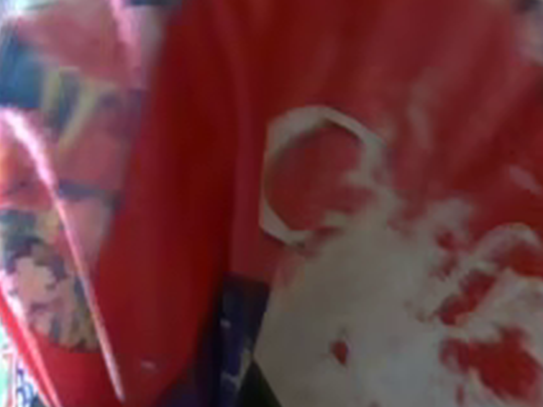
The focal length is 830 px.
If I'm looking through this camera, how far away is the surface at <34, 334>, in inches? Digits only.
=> 2.7
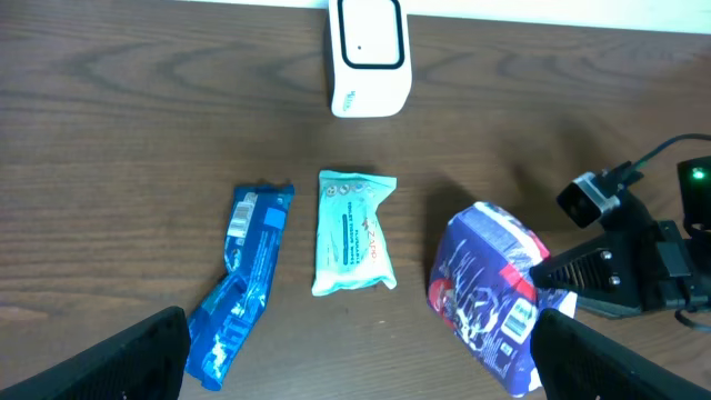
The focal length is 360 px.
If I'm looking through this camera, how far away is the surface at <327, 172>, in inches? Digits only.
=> 15.7
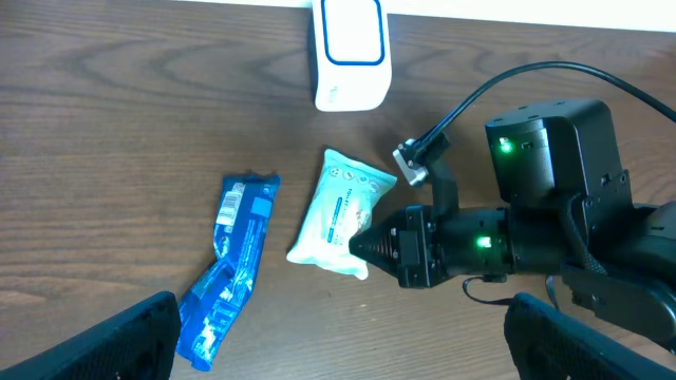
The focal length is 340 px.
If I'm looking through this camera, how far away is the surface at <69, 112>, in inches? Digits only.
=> 14.2
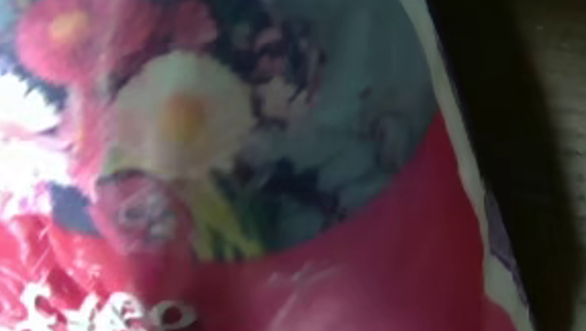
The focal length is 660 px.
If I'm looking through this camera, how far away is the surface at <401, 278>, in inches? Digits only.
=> 3.1
